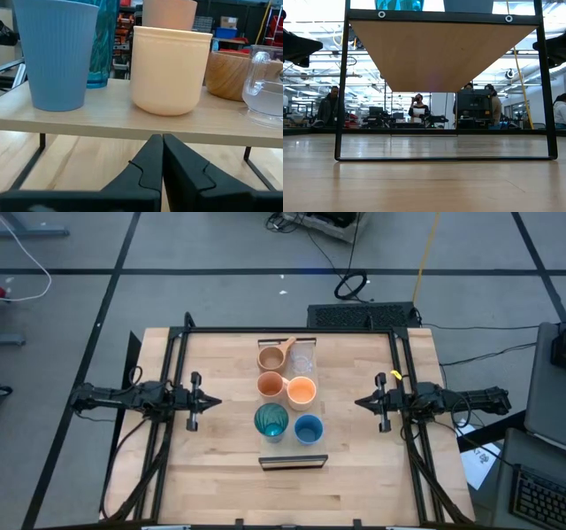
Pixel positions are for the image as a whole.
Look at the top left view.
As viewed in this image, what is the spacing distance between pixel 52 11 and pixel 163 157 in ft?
0.56

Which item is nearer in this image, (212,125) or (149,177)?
(149,177)

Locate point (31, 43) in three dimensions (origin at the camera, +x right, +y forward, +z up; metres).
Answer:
(-0.101, 0.206, 0.058)

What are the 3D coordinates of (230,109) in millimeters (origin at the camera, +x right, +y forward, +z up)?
(116, 298, -5)

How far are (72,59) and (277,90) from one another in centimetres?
21.1

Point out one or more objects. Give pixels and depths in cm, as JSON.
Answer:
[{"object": "shelf", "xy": [88, 120], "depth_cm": 22.4}]

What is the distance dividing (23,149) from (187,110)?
1.078 ft

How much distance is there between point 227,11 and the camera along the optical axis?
455.7 centimetres

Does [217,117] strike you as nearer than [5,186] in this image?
Yes

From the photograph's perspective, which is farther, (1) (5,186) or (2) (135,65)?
(1) (5,186)

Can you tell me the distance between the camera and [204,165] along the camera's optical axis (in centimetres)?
7.2

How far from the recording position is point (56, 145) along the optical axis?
1.464 ft

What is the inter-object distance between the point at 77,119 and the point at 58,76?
4.5 centimetres

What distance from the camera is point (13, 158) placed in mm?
393

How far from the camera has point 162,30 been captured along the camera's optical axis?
21.3cm

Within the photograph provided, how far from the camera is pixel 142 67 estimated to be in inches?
9.36

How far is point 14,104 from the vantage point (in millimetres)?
242

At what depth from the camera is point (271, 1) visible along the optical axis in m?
4.40
